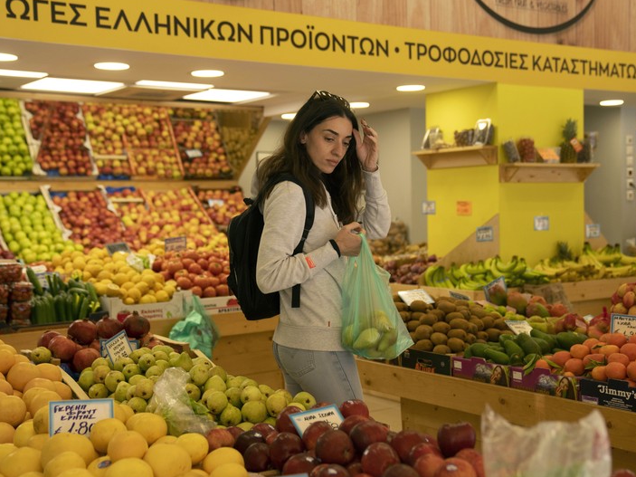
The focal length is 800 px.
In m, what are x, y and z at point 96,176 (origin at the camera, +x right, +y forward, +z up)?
(-2.06, 7.42, 0.58)

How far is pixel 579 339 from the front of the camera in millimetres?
3822

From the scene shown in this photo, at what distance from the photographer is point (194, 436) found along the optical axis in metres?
1.95

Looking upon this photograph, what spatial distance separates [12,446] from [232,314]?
3287 millimetres

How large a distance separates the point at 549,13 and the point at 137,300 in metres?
4.34

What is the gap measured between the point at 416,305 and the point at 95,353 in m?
1.79

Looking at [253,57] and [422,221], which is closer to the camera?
[253,57]

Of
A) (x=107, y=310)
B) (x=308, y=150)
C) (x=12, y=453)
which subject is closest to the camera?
(x=12, y=453)

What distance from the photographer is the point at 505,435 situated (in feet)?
4.16

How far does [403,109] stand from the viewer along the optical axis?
9.42m

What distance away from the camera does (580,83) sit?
712 cm

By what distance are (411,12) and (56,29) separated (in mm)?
2739

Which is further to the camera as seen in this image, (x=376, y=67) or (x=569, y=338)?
(x=376, y=67)

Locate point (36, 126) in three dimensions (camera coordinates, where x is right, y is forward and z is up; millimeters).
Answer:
(-2520, 7150, 1005)

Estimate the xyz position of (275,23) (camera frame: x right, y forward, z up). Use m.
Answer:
(-0.28, 5.22, 1.41)

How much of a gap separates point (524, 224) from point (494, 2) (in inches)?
75.5

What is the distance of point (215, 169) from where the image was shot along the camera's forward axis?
8.13 m

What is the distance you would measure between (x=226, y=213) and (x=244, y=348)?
8.67 feet

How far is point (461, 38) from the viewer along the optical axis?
20.6 feet

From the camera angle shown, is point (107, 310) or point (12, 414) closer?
point (12, 414)

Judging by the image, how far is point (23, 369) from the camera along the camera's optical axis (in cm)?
272

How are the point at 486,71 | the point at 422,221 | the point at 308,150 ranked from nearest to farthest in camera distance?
the point at 308,150 → the point at 486,71 → the point at 422,221

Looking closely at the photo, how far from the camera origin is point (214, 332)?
511 centimetres
